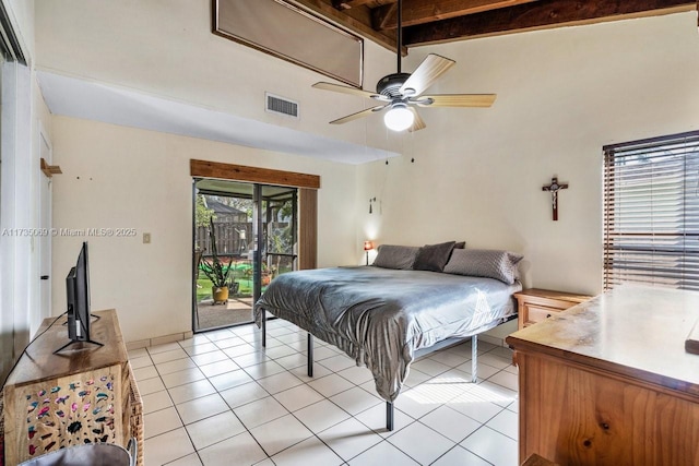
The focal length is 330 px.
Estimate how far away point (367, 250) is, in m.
5.180
